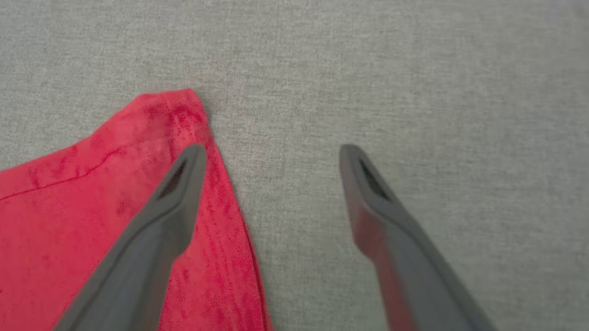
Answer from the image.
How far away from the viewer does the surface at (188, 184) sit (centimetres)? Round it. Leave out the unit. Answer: 9
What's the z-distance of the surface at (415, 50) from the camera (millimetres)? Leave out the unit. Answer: 188
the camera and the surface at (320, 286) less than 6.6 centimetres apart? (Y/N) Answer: N.
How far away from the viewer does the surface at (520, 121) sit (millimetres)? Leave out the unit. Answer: 177
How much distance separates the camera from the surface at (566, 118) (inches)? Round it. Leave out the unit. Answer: 7
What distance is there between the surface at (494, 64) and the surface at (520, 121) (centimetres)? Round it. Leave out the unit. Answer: 3
